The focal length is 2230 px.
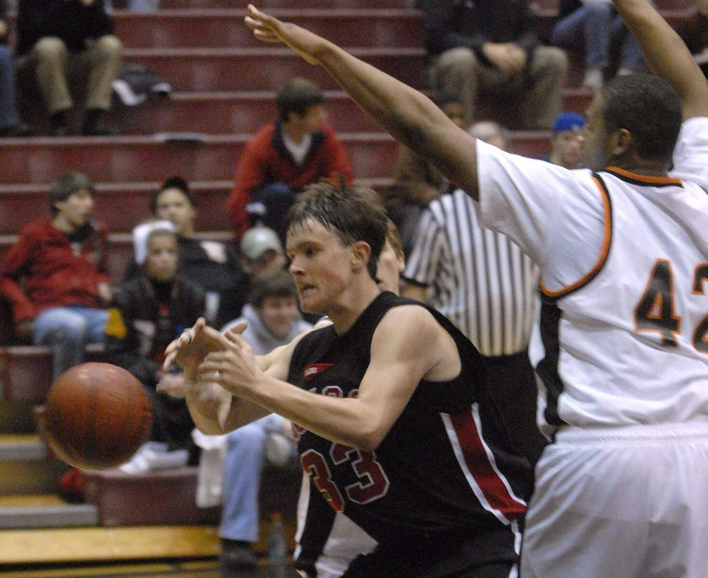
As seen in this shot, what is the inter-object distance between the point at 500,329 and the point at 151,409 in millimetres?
3490

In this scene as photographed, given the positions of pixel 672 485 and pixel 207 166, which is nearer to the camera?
pixel 672 485

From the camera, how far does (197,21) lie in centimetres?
1789

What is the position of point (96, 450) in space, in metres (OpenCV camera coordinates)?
(-0.73, 0.46, 6.32)

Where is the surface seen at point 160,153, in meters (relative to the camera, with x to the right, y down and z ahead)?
(-1.36, -0.95, 15.68)

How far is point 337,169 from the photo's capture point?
13.6 meters

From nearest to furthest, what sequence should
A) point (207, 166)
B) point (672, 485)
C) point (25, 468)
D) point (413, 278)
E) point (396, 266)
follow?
point (672, 485)
point (396, 266)
point (413, 278)
point (25, 468)
point (207, 166)

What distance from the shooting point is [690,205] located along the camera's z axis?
5137 mm

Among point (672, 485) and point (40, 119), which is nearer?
point (672, 485)

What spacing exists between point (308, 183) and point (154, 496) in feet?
8.30

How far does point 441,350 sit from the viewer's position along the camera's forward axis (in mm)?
5492

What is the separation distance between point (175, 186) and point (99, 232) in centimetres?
57

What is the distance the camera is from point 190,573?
10930 millimetres

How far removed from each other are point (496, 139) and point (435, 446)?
5.72 m

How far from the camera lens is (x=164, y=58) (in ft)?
55.8

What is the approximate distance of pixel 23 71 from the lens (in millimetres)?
15883

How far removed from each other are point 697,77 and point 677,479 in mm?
1516

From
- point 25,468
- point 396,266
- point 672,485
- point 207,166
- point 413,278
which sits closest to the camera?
point 672,485

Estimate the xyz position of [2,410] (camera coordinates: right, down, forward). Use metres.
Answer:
(-2.01, 0.70, 12.78)

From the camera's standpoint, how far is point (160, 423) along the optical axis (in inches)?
457

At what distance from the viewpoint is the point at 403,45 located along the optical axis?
18266mm

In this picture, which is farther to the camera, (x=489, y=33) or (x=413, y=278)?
(x=489, y=33)

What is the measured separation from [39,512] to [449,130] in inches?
277
